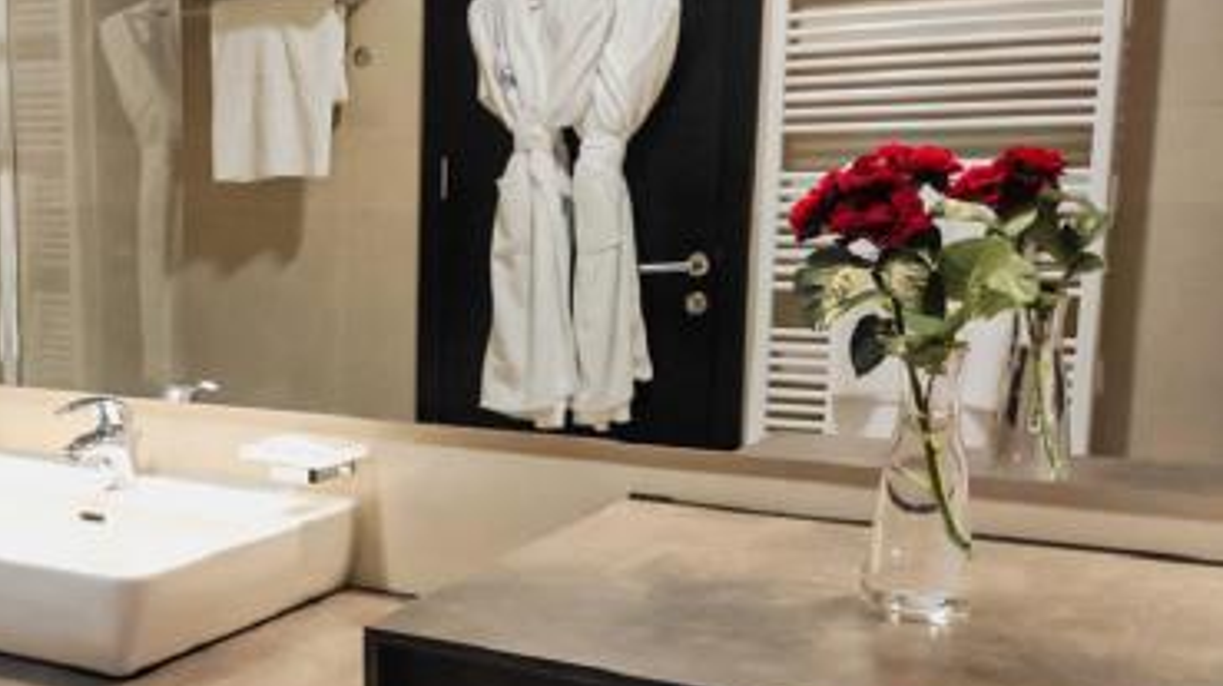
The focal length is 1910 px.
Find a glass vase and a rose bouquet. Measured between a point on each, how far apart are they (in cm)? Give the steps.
Glass vase: at (923, 505), depth: about 156.7 cm
Rose bouquet: at (909, 319), depth: about 151.8 cm
Gap in the image plane: about 15.3 cm
Depth gap = 156.7 - 151.8 = 4.9 cm
Distance = sqrt(gap in the image plane^2 + depth gap^2) = sqrt(15.3^2 + 4.9^2) = 16.1 cm
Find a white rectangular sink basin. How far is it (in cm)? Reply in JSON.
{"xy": [44, 558], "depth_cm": 178.1}
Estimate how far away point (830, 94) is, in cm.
180.9
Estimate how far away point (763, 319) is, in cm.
185.9
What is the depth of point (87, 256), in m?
2.293
